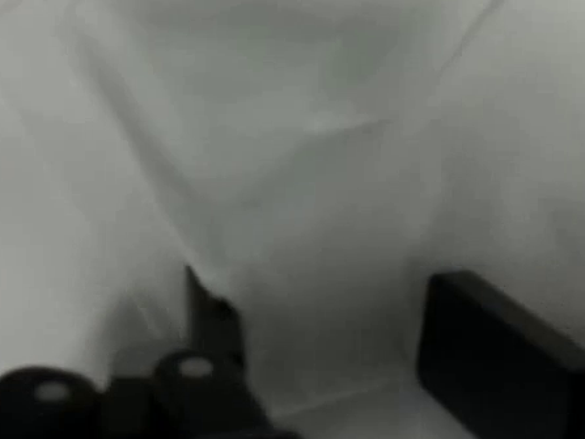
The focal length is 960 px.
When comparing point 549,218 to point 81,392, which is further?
point 549,218

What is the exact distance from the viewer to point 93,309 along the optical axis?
0.585ft

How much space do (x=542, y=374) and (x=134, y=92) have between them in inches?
3.30

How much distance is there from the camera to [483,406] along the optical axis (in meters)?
0.150

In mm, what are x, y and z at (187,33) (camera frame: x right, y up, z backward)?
(-19, 34, -174)

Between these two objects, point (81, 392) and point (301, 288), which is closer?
point (81, 392)

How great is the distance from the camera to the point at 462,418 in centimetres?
15.9

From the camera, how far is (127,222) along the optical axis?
0.576 ft

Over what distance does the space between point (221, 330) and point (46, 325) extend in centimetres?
4.9

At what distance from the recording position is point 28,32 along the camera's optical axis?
17.7cm

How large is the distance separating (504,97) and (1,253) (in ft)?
0.318

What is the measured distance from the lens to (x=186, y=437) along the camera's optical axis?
106 mm

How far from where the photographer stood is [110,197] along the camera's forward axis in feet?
0.577

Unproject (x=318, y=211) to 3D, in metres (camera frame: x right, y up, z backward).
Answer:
(0.004, 0.001, -0.169)

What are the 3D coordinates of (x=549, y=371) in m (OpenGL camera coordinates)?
(0.033, -0.020, -0.134)

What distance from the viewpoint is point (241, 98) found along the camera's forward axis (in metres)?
0.173

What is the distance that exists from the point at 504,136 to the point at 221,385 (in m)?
0.080

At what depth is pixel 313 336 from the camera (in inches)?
6.70

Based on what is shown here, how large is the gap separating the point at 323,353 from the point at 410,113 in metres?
0.045

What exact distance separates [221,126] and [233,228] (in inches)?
0.74
